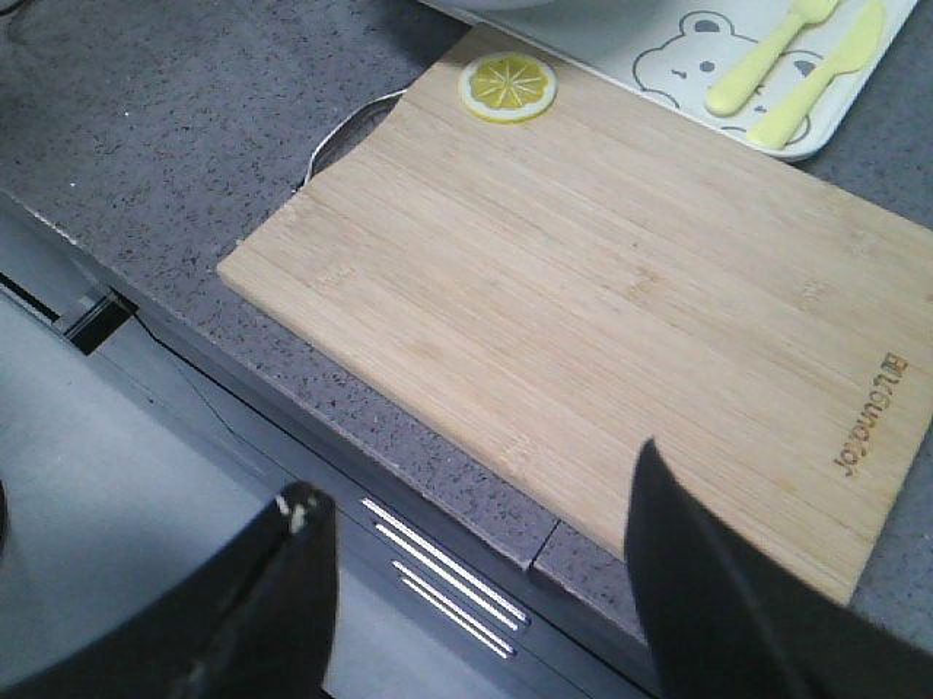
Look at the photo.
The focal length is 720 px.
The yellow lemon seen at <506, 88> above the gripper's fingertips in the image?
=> yes
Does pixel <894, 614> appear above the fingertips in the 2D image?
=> no
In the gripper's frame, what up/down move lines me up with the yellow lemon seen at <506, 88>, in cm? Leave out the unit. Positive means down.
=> -5.7
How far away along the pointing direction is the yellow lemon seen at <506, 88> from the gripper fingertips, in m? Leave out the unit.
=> 0.358
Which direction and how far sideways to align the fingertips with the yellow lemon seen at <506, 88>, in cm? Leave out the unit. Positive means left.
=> -2.1
